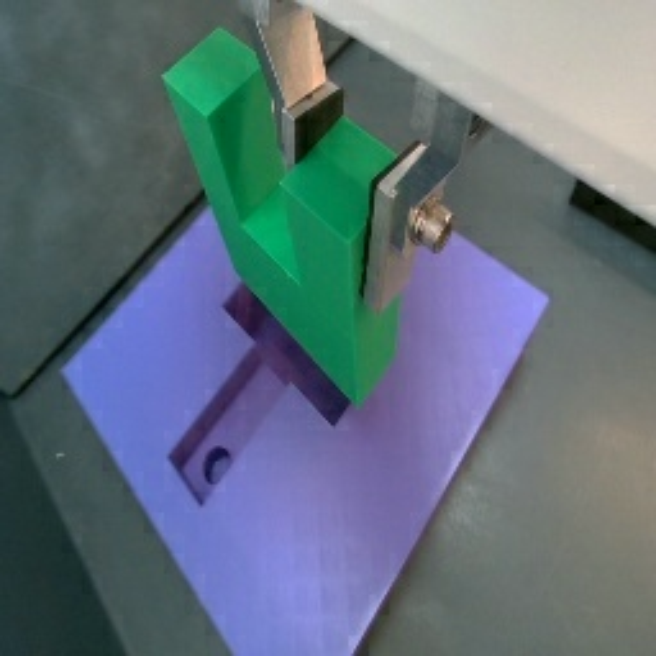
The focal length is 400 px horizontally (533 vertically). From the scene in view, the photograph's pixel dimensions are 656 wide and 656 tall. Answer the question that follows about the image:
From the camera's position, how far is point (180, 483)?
23.2 centimetres

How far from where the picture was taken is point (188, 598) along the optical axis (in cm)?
25.8

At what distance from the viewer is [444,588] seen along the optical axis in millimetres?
240

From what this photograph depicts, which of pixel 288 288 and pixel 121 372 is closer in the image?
pixel 288 288

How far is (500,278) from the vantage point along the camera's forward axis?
25.3 cm

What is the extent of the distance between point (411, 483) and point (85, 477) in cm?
24.2

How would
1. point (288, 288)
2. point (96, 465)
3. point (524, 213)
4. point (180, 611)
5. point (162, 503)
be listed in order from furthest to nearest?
1. point (524, 213)
2. point (96, 465)
3. point (180, 611)
4. point (162, 503)
5. point (288, 288)

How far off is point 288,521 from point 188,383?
3.72 inches

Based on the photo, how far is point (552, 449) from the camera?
0.261 meters

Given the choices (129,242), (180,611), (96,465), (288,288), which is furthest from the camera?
(129,242)

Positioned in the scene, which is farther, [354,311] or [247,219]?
[247,219]

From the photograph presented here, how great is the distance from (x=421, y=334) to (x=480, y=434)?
2.90 inches

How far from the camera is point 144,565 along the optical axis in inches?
10.62

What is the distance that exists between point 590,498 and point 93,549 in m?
0.331

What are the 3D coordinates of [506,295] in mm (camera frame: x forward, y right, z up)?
(248, 115, 16)

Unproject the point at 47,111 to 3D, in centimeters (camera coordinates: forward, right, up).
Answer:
(33.0, -22.7, 13.7)

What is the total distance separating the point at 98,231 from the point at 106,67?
0.107 m

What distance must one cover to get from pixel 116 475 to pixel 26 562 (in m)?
0.067

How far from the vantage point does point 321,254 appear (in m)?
0.138

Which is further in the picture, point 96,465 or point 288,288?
point 96,465

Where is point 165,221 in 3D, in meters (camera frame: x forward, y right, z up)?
(0.379, -0.147, 0.078)

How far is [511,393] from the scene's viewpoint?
0.916 feet

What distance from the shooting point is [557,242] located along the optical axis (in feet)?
1.052
